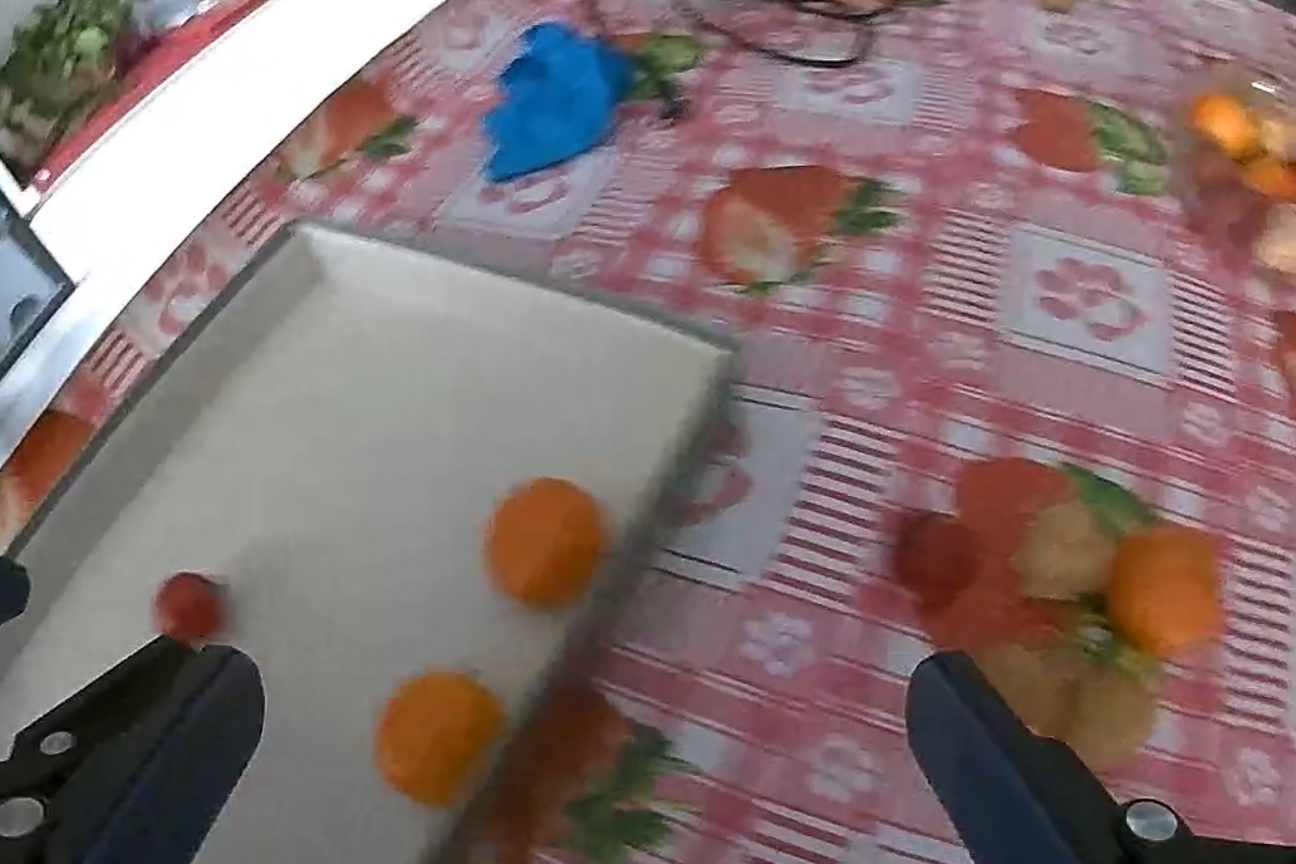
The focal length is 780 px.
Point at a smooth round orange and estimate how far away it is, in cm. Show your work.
Position in the image: (546, 531)
Edge pixels: (516, 597), (573, 483)
Apparent span = √((573 − 516)² + (597 − 483)²) = 127 px
True span ≈ 3.5 cm
Depth = focal length × true span / apparent span = 780 × 3.5 / 127 = 21.5 cm
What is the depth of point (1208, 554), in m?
0.158
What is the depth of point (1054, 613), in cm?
18.9
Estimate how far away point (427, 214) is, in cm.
35.7
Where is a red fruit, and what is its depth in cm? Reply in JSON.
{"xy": [191, 604], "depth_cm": 22.6}
